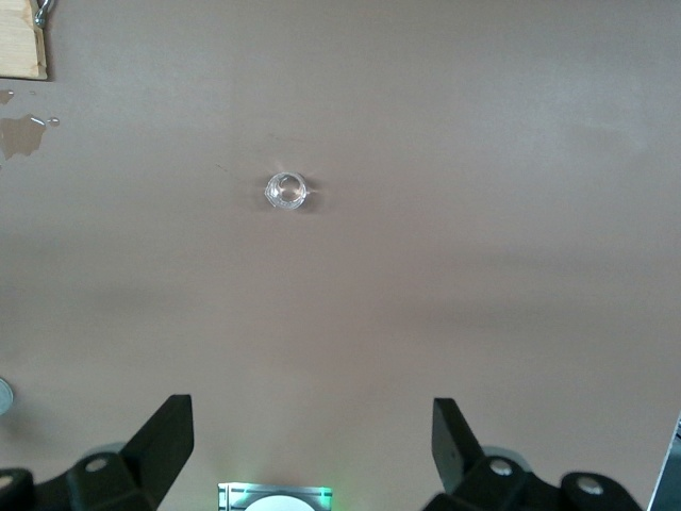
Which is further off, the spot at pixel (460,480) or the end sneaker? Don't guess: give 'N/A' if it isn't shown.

N/A

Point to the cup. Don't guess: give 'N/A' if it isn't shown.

(286,191)

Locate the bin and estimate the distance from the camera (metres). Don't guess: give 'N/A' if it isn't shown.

N/A

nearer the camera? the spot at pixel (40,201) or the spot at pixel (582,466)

the spot at pixel (40,201)

